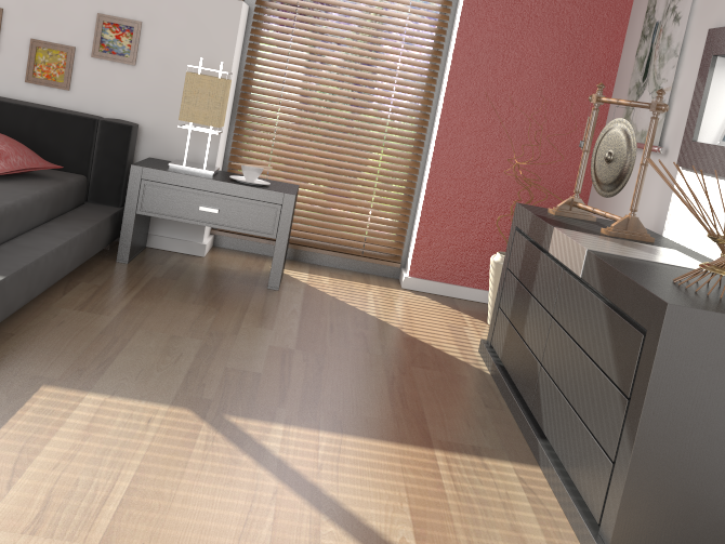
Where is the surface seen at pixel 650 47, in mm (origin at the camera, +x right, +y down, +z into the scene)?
(1242, -969, 4069)

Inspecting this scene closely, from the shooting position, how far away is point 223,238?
16.0ft

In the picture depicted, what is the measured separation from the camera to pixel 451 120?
457cm

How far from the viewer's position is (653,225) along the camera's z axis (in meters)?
3.73

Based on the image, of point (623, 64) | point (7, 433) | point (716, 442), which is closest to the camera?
point (716, 442)

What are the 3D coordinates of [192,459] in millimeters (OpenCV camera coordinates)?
(-398, 437, 2276)

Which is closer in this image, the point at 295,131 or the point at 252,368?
the point at 252,368

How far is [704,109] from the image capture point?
3.40 metres

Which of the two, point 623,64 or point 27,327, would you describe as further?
point 623,64

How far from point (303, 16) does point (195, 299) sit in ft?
5.45

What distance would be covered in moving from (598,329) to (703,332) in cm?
42

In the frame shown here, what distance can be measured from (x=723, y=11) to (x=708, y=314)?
1.82 m

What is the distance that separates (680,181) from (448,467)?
1.62 meters

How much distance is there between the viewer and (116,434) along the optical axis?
2.34 metres

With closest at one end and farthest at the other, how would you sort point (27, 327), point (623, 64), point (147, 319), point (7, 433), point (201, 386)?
point (7, 433), point (201, 386), point (27, 327), point (147, 319), point (623, 64)

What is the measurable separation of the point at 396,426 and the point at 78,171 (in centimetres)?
224

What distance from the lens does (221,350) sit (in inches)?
124

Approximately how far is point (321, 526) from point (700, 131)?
84.8 inches

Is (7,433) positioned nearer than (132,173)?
Yes

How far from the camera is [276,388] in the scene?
2884 mm

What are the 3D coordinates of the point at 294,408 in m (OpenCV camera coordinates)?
(-0.19, 0.39, 2.75)

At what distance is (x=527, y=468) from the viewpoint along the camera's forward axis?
8.59 feet

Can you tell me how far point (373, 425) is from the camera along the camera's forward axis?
273 centimetres
